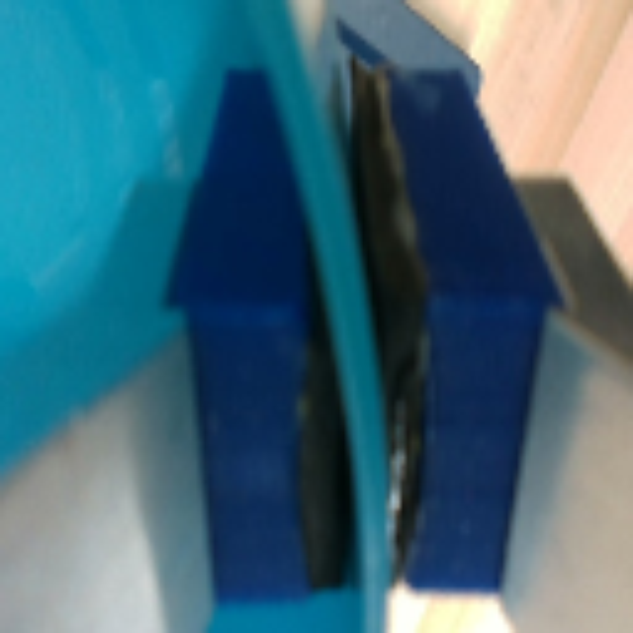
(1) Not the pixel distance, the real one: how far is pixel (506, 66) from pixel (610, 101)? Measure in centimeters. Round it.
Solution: ~8 cm
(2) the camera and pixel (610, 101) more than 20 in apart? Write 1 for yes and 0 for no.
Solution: 0
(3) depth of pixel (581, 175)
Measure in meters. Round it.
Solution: ~0.42 m
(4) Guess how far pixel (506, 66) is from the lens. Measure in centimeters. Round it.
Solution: ~39 cm
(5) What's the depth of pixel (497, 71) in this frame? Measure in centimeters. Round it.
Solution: ~39 cm
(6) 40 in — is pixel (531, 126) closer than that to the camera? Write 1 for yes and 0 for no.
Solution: 1
